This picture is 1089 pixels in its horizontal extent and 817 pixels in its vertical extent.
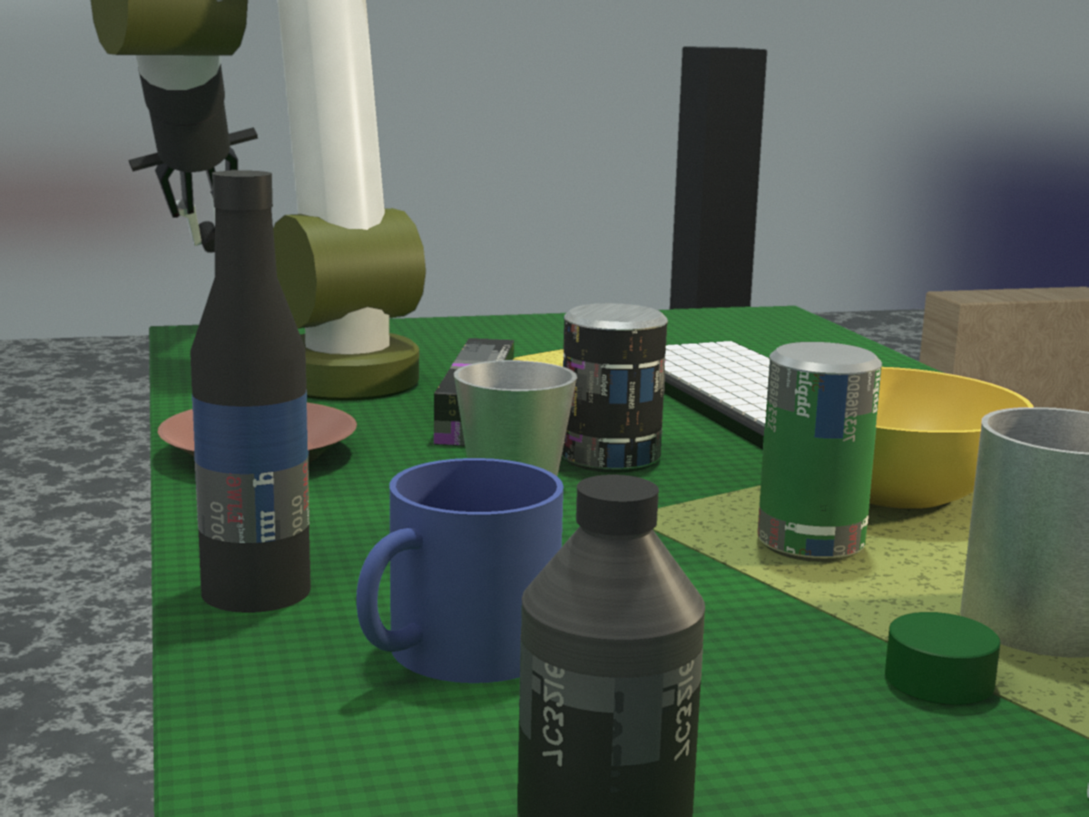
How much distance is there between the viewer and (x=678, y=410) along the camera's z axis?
1.161 m

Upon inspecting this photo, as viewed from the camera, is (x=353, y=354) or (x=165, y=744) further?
(x=353, y=354)

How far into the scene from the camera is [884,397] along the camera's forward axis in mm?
1031

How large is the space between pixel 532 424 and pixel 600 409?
3.14 inches

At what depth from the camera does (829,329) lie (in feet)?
4.887

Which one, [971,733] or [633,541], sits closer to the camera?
[633,541]

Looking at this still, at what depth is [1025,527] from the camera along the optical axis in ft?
2.327

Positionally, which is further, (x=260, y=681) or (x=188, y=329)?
(x=188, y=329)

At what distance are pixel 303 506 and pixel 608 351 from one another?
0.291m

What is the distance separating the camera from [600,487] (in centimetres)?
50.9

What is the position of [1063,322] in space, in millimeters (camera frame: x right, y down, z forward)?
(1116, -184, 2998)

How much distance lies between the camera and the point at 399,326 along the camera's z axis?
4.759 feet

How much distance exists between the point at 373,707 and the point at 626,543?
20.5 cm

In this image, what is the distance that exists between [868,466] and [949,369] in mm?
2246

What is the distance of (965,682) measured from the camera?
2.166ft

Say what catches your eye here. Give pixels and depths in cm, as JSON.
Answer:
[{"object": "cup", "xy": [515, 412], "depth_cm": 91.2}, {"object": "cap", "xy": [207, 236], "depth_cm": 142.2}]

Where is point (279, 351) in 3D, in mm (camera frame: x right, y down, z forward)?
(-137, -29, 721)

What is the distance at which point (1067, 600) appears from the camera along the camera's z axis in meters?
0.709
